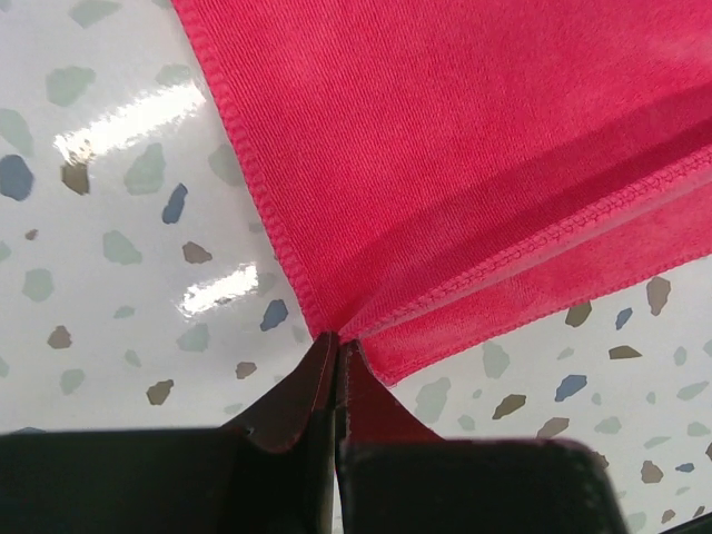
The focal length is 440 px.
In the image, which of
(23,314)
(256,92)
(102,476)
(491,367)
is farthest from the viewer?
(491,367)

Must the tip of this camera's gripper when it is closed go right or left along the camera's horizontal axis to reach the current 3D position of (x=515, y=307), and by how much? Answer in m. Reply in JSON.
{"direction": "right", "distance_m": 0.073}

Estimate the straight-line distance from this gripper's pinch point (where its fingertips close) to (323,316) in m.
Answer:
0.026

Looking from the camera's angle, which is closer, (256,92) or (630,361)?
(256,92)

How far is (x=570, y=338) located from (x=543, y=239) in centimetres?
6.8

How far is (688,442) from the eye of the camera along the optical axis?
0.240 meters

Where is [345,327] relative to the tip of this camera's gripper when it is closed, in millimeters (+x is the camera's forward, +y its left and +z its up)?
(12, -2, 3)

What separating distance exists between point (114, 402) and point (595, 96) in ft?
0.756

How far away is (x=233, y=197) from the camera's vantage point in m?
0.162

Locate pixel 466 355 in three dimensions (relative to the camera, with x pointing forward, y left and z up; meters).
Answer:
(0.200, -0.048, -0.039)

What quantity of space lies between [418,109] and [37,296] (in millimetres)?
161

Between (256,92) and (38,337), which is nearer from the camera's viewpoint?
(256,92)

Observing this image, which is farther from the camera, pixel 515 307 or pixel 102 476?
pixel 515 307

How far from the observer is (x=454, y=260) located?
0.167m

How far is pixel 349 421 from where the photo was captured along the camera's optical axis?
3.03 inches

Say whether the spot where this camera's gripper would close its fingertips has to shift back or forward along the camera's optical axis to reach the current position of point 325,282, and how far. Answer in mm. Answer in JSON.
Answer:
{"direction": "forward", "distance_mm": 21}

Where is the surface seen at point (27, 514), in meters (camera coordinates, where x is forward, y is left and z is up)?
(0.030, 0.023, -0.017)

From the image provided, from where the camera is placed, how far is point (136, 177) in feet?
0.509

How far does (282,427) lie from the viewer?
7.2 centimetres

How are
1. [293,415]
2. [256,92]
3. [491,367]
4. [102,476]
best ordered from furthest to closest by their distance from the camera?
[491,367] > [256,92] > [293,415] > [102,476]

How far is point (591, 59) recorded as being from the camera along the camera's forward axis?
15.4 centimetres

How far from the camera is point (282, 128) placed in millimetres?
151

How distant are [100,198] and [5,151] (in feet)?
0.106

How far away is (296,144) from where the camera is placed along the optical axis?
0.153 metres

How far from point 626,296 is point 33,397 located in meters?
0.266

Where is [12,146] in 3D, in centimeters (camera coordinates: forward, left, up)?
(14.7, 12.0, 4.3)

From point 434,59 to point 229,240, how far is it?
10.0 centimetres
